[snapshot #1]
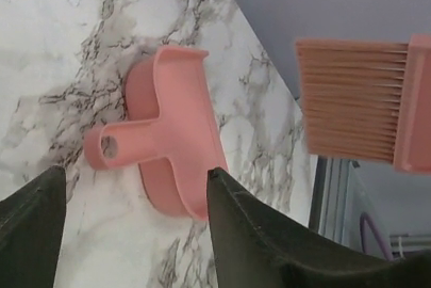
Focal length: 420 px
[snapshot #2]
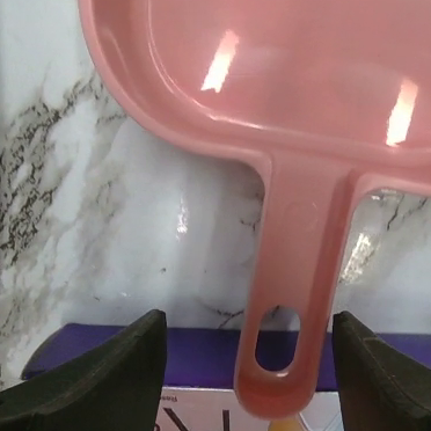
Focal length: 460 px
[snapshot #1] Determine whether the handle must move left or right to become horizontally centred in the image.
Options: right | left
right
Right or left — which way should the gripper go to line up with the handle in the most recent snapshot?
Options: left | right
right
